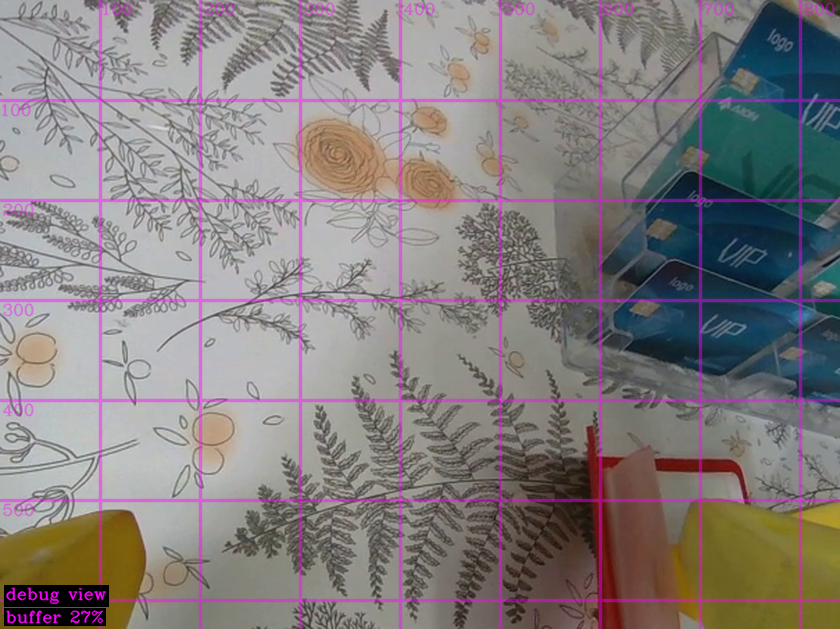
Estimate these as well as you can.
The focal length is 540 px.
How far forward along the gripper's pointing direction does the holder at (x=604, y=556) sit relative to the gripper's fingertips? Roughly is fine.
6 centimetres

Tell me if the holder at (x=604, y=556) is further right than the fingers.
Yes

